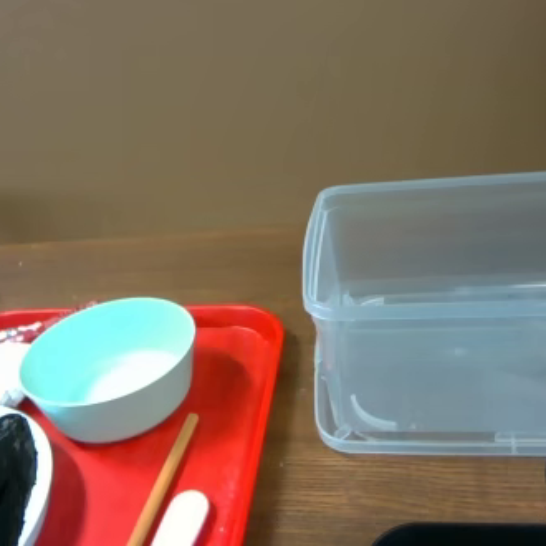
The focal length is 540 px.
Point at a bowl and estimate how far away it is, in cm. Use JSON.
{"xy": [106, 366], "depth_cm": 40.4}
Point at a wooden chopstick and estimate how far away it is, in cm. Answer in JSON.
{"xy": [148, 513], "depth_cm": 29.0}
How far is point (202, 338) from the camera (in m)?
0.44
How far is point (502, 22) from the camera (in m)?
0.51
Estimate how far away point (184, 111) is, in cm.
58.1
